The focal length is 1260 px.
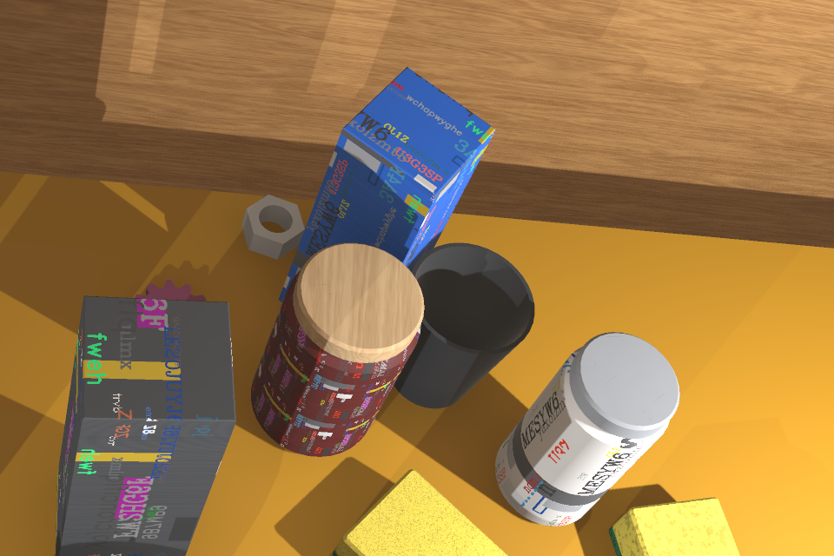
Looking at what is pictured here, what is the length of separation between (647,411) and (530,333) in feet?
0.67

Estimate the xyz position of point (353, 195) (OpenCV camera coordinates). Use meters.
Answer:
(-0.040, -0.051, 0.782)

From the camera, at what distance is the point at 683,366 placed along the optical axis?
97.4 centimetres

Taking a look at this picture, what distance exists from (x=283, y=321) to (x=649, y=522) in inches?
11.20

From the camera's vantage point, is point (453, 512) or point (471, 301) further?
point (471, 301)

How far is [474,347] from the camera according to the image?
0.90 meters

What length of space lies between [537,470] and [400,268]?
6.39 inches

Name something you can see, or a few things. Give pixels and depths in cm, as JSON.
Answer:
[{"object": "box", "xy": [395, 174], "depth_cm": 74.9}, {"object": "cup", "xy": [468, 317], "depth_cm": 89.3}]

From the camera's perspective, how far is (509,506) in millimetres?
861

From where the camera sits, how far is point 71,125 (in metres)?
1.11

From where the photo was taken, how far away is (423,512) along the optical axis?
805mm

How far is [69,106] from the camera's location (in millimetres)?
1086

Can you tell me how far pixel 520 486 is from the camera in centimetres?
83.5

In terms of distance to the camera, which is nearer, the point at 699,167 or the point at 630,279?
the point at 630,279

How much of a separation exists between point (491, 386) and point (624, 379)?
0.540 ft

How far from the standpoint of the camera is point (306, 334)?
29.25 inches

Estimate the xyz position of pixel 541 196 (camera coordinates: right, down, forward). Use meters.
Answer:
(0.125, -0.082, 1.270)

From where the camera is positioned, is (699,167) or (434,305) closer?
(434,305)
